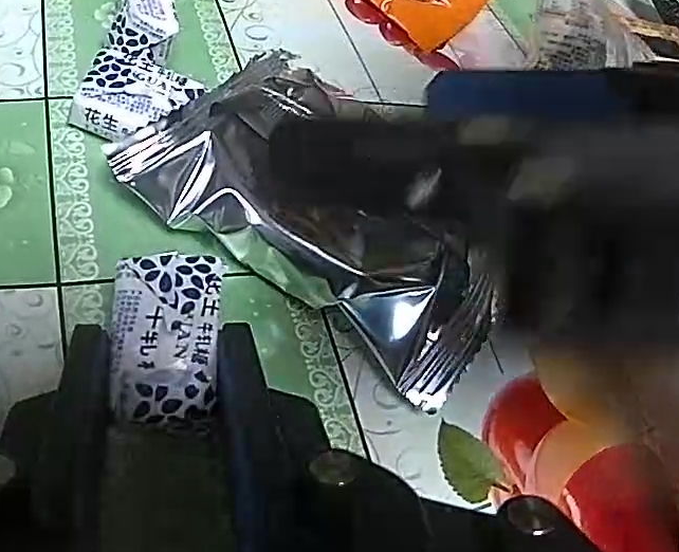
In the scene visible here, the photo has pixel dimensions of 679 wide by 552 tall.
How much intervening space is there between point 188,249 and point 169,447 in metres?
0.050

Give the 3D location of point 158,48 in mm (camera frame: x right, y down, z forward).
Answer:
(-49, -63, 167)

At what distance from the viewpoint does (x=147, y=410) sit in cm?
11.3

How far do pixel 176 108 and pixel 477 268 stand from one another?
0.085 m

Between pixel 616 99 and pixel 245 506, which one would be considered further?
pixel 616 99

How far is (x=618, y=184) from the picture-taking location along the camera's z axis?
0.068m

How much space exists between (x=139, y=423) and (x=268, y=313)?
4.6 cm

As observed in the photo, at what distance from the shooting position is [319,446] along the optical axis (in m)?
0.096

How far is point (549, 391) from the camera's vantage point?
173 millimetres

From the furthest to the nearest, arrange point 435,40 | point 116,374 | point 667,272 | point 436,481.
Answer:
point 435,40
point 436,481
point 116,374
point 667,272

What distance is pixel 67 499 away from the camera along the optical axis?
0.076m

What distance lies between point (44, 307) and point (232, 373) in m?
0.049

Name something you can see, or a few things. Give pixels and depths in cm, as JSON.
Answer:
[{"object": "small candy", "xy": [165, 348], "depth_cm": 11.6}]

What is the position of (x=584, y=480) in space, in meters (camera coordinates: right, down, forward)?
(0.068, 0.056, 0.162)

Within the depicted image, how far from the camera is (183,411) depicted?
11.5 cm

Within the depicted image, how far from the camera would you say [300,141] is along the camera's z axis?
12.3cm

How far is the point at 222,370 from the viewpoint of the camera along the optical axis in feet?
0.372

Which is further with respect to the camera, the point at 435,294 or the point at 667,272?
the point at 435,294
